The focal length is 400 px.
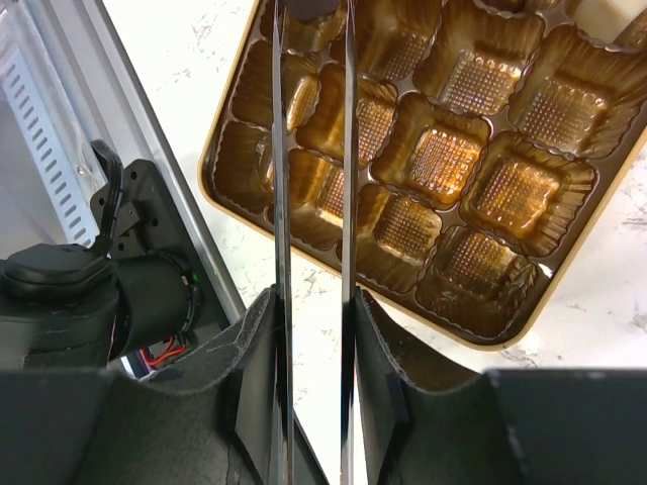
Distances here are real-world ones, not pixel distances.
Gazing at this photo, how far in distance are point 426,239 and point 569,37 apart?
112 mm

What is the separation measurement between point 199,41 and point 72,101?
0.132 metres

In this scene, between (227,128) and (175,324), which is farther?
(175,324)

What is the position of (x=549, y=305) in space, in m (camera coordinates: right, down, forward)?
(0.120, 0.033, 0.207)

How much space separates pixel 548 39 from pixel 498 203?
0.261 ft

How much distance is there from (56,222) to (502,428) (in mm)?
401

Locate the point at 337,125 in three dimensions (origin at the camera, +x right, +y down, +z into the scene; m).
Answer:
(0.009, -0.069, 0.231)

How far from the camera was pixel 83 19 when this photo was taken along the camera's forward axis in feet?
1.040

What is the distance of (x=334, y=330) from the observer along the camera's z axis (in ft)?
0.837

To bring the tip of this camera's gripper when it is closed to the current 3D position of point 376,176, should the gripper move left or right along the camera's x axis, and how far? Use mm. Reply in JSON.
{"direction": "right", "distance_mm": 28}

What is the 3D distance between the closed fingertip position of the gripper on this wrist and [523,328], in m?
0.086

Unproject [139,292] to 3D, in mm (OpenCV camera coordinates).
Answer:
(-111, 30, 238)

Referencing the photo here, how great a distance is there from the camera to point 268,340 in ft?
0.339

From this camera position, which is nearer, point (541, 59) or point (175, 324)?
point (541, 59)

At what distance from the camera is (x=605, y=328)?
198 mm

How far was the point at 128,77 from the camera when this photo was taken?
0.995 ft

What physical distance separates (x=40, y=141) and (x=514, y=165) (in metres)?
0.377

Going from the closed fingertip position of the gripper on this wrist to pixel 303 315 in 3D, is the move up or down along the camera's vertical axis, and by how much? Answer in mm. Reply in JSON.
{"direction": "down", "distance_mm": 27}

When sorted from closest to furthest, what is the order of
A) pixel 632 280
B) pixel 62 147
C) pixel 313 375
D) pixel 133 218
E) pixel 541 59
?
pixel 541 59 < pixel 632 280 < pixel 313 375 < pixel 133 218 < pixel 62 147

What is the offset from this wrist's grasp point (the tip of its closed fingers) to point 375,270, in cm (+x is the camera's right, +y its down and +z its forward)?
(2.9, -0.7, 5.0)

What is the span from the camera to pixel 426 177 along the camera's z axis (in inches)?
8.53

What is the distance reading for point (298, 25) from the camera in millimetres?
203

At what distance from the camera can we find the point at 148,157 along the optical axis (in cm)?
30.1

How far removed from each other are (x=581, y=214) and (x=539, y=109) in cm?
7.1

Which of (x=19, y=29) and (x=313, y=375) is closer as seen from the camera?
(x=313, y=375)

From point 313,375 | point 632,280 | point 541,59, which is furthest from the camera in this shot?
point 313,375

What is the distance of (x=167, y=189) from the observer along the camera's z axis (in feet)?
0.969
